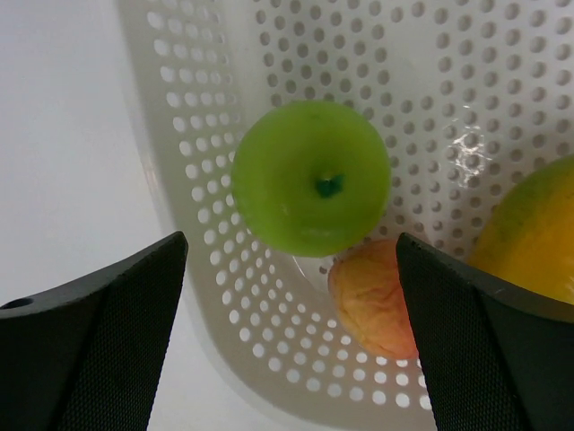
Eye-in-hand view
[request] Measure the width of the green toy apple from the image.
[reply] 7.4 cm, roughly.
[request] Estimate the distance from the camera to the basket.
[reply] Somewhere near 19.0 cm.
[request] Estimate depth: the green toy apple.
[reply] Close to 14.7 cm.
